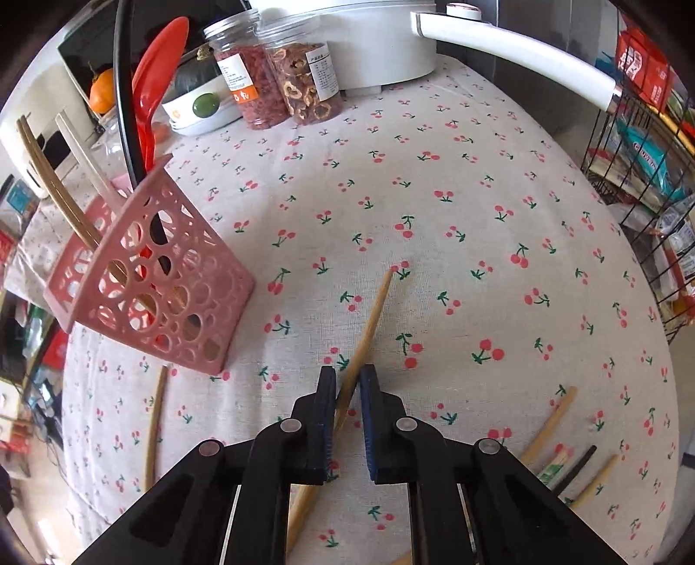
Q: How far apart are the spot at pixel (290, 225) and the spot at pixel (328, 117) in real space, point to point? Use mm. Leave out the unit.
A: 147
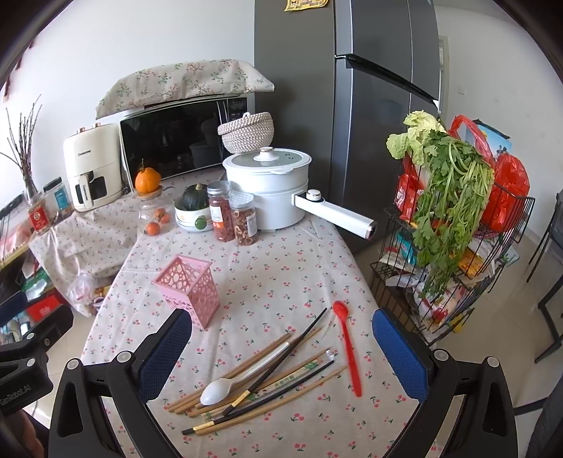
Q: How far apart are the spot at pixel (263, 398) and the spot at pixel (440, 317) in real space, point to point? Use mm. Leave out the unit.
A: 395
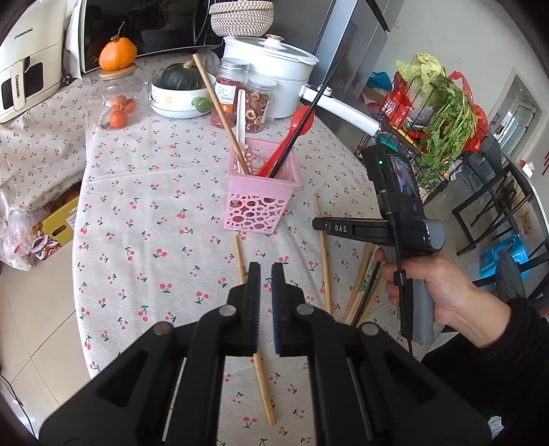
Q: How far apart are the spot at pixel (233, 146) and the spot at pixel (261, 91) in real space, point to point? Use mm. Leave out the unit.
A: 207
